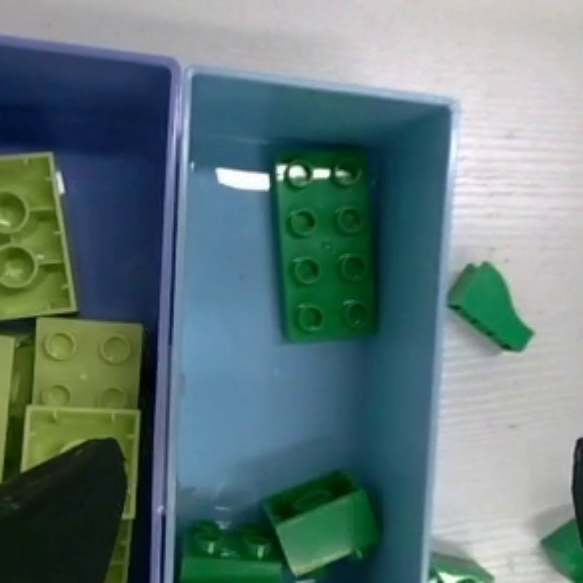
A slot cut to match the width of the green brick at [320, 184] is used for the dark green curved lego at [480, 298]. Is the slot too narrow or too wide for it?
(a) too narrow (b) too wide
b
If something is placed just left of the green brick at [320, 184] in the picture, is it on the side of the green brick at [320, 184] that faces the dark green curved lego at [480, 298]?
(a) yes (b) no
b
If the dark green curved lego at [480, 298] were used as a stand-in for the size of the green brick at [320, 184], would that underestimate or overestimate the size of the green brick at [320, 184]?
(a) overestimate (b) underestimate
b
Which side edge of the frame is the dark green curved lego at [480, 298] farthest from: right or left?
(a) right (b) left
b
